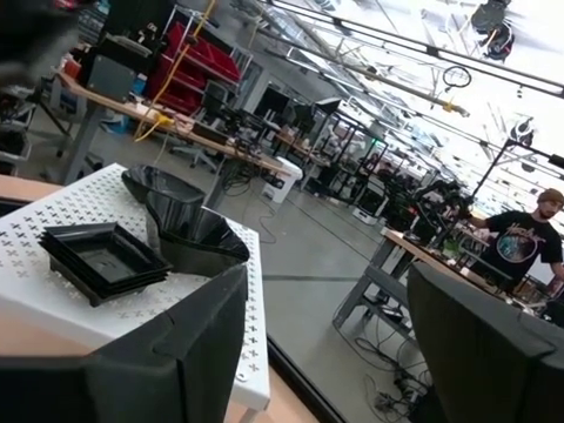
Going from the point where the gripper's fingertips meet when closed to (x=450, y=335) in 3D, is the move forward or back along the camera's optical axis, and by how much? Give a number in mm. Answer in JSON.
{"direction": "back", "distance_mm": 29}

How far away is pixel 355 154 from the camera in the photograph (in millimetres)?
4990

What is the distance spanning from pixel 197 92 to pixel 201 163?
1.220 metres

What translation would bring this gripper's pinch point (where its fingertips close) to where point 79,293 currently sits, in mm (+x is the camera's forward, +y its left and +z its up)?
(130, 139, -33)

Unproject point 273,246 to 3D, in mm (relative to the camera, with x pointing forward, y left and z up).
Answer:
(3593, 83, -328)

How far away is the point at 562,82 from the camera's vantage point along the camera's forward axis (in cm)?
385.2

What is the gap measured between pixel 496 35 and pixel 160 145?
3.795 metres

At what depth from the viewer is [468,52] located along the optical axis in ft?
13.845

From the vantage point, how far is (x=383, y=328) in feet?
10.329

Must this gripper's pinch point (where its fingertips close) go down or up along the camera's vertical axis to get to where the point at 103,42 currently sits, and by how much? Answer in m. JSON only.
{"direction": "up", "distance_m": 0.847}

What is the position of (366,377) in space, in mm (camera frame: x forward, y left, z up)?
(2324, -518, -1026)

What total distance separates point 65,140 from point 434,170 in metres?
3.971

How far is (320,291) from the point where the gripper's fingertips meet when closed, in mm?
3158

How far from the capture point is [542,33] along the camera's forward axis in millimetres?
3623

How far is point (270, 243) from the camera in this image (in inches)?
141.25

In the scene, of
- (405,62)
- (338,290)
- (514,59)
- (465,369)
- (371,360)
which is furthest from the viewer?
(405,62)

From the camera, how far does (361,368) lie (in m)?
2.395

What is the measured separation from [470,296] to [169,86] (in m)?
3.634

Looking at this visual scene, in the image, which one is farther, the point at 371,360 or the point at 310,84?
the point at 310,84

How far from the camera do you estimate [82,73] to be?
1846 millimetres

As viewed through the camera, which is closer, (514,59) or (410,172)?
(514,59)

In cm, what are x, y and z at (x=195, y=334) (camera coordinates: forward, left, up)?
(6.7, 1.5, -2.2)

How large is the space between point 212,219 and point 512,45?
459.5 cm

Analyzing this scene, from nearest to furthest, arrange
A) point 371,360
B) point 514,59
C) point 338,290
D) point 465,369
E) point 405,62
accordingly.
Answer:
point 465,369, point 371,360, point 338,290, point 514,59, point 405,62

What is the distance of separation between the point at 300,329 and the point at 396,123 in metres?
3.397

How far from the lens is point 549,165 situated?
385.8 cm

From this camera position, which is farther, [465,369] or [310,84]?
[310,84]
